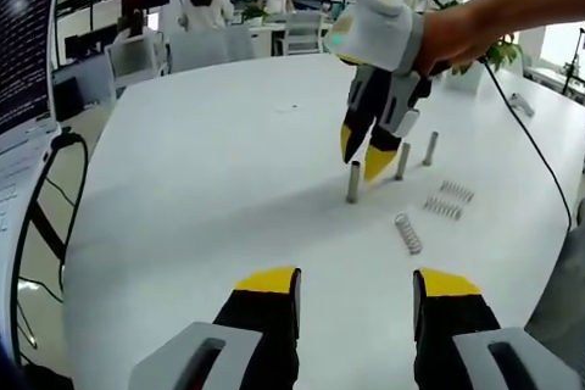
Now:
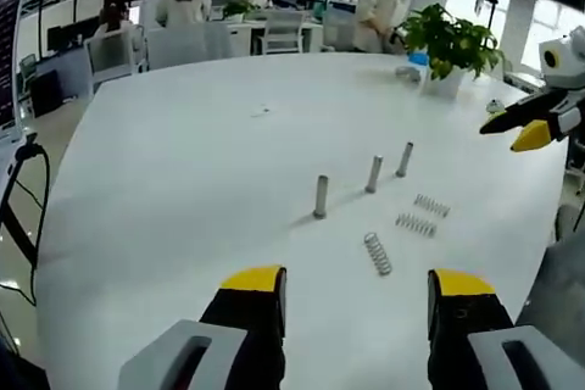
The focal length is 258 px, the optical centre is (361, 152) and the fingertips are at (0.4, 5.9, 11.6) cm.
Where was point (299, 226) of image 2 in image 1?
[332, 210]
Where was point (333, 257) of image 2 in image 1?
[365, 238]
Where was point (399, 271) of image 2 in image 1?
[427, 250]
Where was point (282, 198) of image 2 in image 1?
[313, 186]
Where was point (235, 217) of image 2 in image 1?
[268, 205]
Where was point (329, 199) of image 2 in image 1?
[361, 185]
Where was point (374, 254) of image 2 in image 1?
[405, 234]
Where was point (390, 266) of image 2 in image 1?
[420, 245]
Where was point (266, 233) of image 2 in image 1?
[299, 218]
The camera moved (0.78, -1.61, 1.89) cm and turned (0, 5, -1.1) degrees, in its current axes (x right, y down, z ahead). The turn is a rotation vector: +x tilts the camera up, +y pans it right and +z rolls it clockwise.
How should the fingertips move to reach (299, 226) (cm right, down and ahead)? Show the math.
In image 1: (332, 210)
Lens distortion: too large to triangulate
Depth ≈ 29.1 cm
Right of the camera ≈ -7.4 cm
Down from the camera ≈ 8.8 cm
Offset = (right, down, depth) − fingertips = (-7.4, 8.8, 29.1) − (0.4, 5.9, 11.6) = (-7.8, 2.9, 17.5) cm
Between the fingers? no
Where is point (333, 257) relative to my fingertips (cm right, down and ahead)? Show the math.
In image 1: (365, 238)
Lens distortion: too large to triangulate
Depth ≈ 26.1 cm
Right of the camera ≈ -3.0 cm
Down from the camera ≈ 11.4 cm
Offset = (right, down, depth) − fingertips = (-3.0, 11.4, 26.1) − (0.4, 5.9, 11.6) = (-3.4, 5.5, 14.5) cm
Between the fingers? no
